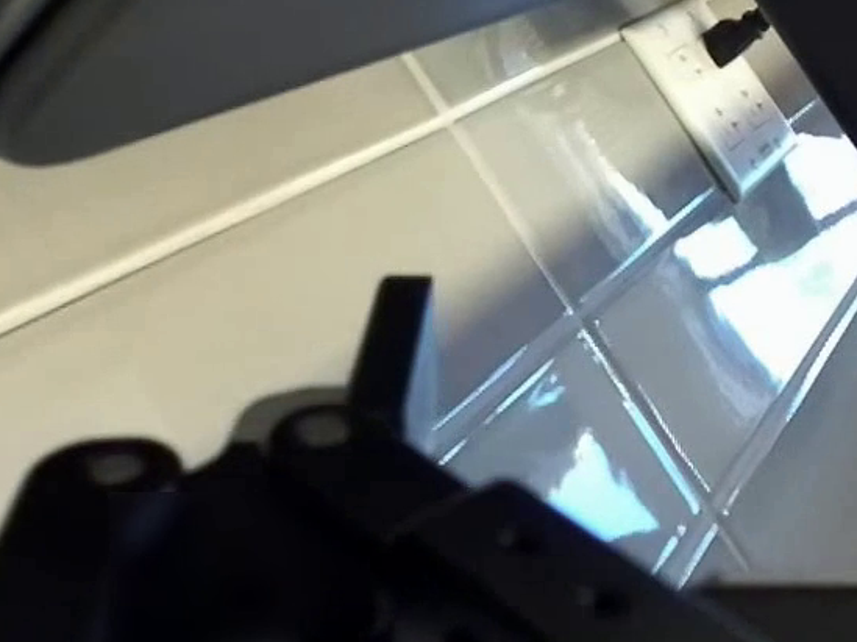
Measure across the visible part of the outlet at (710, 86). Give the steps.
Actual size ≈ 12.4 cm
Edges: (660, 11), (767, 172)
Size in the image = √((767 − 660)² + (172 − 11)²) = 193 px
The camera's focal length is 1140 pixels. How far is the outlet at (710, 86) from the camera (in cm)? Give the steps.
Distance = focal length × actual size ÷ size in the image = 1140 × 12.4 ÷ 193 = 73.2 cm
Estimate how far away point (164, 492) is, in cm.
10.4
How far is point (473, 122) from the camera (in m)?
0.530
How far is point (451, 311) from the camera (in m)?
0.451
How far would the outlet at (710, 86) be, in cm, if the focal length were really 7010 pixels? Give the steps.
Distance = focal length × actual size ÷ size in the image = 7010 × 12.4 ÷ 193 = 450.4 cm
